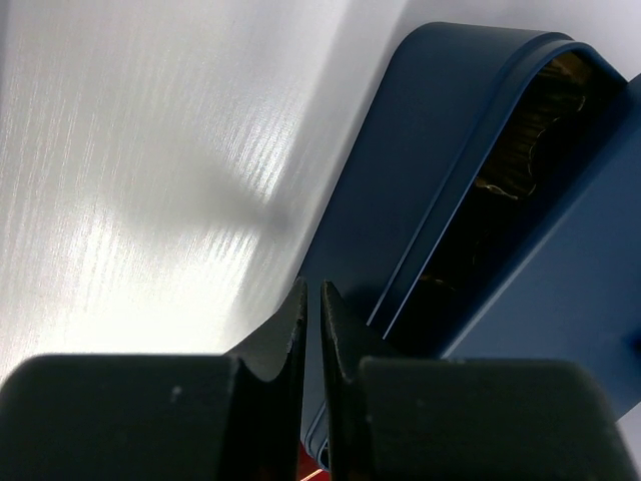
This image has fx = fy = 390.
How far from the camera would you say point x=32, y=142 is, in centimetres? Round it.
11 centimetres.

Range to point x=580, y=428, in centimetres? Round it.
That's 3 centimetres.

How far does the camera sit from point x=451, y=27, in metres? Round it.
Looks like 0.14 metres.

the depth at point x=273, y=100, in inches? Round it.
5 inches.

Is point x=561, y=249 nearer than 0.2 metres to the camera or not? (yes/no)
yes

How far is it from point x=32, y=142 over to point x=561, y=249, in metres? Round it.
Estimated: 0.19 metres.

